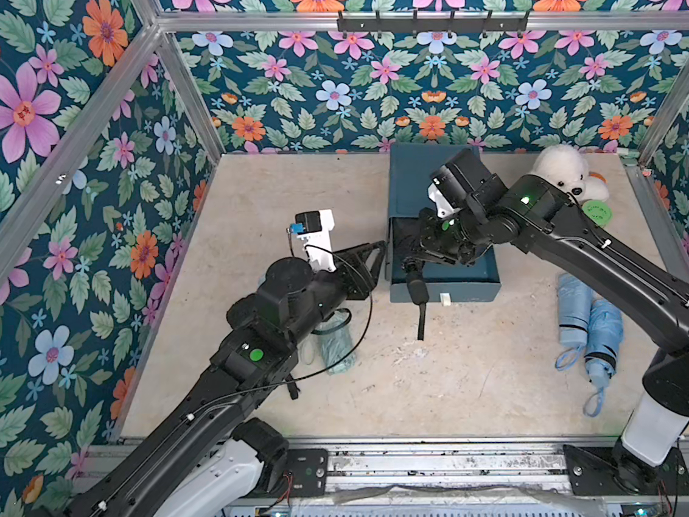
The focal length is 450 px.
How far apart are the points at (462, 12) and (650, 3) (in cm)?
39.4
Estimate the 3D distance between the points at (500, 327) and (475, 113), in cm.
54.6
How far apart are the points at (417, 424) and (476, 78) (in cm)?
76.8
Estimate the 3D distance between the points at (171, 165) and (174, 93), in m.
0.172
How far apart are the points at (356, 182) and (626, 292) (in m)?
0.816
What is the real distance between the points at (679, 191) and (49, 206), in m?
1.291
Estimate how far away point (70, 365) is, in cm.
75.0
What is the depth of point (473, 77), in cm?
107.8
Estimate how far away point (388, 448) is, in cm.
78.4
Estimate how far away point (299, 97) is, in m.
1.120
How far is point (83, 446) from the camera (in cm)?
77.0
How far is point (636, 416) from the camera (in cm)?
59.5
